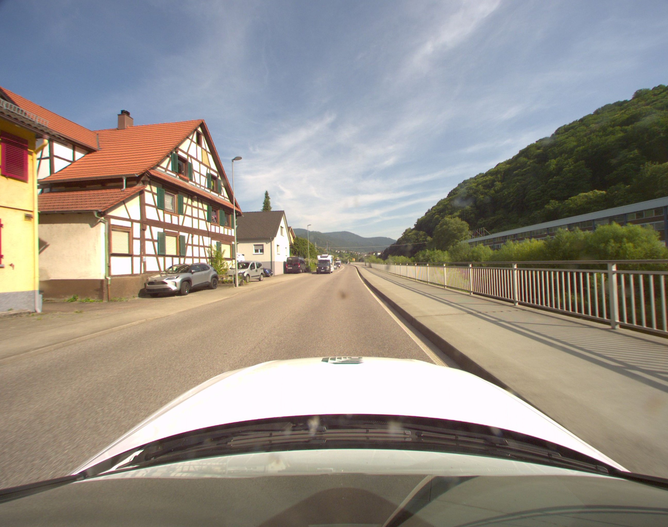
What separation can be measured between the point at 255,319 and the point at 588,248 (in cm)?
4556

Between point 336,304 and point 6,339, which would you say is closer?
point 6,339

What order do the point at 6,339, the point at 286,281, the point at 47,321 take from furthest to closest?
the point at 286,281
the point at 47,321
the point at 6,339

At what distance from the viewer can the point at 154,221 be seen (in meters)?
13.3

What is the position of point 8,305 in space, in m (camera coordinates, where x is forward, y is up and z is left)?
(7.13, -1.21, 9.41)

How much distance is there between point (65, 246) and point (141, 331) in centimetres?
897

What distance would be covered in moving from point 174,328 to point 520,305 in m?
9.12

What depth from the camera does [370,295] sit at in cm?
1184

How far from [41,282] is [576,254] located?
169 feet

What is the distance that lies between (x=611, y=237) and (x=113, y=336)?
4838cm

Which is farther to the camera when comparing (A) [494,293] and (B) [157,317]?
(A) [494,293]

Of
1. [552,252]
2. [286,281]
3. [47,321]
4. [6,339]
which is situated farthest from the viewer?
[552,252]

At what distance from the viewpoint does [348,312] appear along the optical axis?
7.85m

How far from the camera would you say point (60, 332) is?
220 inches

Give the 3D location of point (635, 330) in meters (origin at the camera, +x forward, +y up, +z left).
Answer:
(4.22, -1.15, -5.01)

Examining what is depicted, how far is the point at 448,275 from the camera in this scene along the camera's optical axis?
11216 millimetres

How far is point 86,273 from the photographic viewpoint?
35.0ft

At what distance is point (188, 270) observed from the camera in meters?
14.5

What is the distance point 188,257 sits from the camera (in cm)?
1566

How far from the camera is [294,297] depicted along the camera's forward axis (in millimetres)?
11389

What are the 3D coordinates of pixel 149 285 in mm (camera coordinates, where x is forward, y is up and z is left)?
(11317, -1057, 8563)

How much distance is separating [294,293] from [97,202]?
31.3 feet

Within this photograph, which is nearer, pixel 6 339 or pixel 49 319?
pixel 6 339
